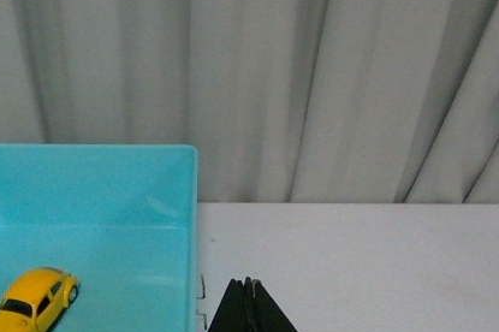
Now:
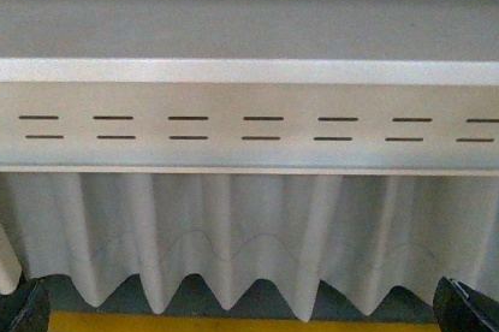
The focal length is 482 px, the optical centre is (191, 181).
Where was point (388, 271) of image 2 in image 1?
hidden
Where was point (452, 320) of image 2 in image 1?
on the gripper
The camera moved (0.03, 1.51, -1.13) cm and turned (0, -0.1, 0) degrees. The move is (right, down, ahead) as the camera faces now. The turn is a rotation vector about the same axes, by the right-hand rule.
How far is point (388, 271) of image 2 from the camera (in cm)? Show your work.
In image 1: hidden, so can't triangulate
Depth ~ 79.6 cm
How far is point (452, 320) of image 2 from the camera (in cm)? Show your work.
In image 1: it moves with the camera, so can't triangulate
Depth ~ 9.3 cm
